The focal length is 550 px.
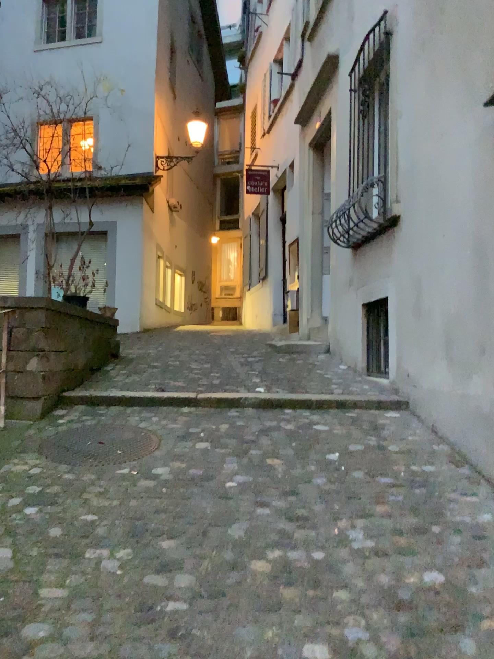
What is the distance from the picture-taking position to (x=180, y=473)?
303 centimetres

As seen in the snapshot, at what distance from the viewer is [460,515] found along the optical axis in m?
2.68

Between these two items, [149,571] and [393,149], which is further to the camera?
[393,149]

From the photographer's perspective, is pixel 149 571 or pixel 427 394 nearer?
pixel 149 571

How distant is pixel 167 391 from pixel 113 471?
155cm

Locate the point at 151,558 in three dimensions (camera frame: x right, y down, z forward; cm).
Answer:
(-38, 95, 219)

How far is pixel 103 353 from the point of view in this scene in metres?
4.97

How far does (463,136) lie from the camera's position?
3.35m

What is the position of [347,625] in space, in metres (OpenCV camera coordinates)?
(0.35, 1.05, 1.90)

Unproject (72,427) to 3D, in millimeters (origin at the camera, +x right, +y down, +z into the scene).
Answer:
(-1170, 706, 3672)

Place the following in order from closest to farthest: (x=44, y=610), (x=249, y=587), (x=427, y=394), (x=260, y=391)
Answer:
(x=44, y=610) → (x=249, y=587) → (x=427, y=394) → (x=260, y=391)

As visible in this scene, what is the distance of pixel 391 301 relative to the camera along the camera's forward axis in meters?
4.96

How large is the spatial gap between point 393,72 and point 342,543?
3898 mm

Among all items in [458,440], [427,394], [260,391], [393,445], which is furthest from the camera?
[260,391]

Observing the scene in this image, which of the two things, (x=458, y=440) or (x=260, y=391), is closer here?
(x=458, y=440)

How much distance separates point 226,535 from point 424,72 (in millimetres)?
3501

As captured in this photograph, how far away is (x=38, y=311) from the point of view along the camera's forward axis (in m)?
4.03

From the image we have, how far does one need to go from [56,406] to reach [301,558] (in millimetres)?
2453

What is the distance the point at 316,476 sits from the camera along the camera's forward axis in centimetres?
309

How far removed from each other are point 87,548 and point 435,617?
136cm

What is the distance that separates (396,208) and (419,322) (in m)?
1.13

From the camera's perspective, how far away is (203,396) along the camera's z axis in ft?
14.7

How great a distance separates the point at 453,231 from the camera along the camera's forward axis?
347cm
